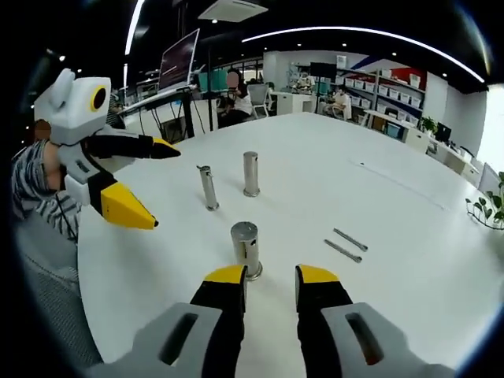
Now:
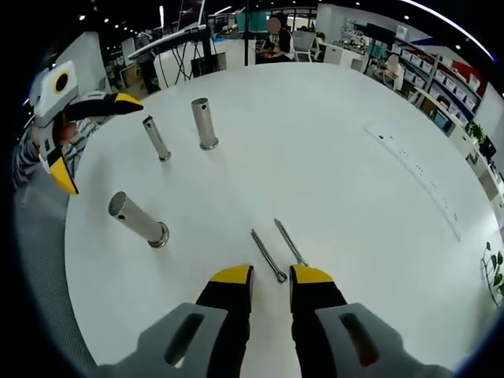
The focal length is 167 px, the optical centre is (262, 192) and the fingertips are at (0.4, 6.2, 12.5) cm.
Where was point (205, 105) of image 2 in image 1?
[257, 157]
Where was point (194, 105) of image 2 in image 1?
[246, 156]
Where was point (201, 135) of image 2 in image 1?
[248, 183]
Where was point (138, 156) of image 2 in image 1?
[183, 207]
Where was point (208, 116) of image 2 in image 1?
[255, 167]
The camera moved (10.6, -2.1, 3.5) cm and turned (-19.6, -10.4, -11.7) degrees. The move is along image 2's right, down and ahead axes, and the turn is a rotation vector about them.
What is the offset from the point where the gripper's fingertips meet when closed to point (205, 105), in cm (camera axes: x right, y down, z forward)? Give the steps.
Match in image 1: (257, 157)
Lens distortion: too large to triangulate
Depth ≈ 15.3 cm
Right of the camera ≈ -6.1 cm
Down from the camera ≈ -9.3 cm
From the fingertips = (right, down, depth) - fingertips = (-6.1, -9.3, 15.3) - (0.4, 6.2, 12.5) = (-6.5, -15.5, 2.8) cm
Is that point where the fingertips would close? no
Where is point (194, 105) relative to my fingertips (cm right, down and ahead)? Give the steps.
Match in image 1: (246, 156)
Lens distortion: too large to triangulate
Depth ≈ 15.2 cm
Right of the camera ≈ -7.4 cm
Down from the camera ≈ -9.5 cm
From the fingertips = (right, down, depth) - fingertips = (-7.4, -9.5, 15.2) - (0.4, 6.2, 12.5) = (-7.8, -15.7, 2.7) cm
Is that point where the fingertips would close? no
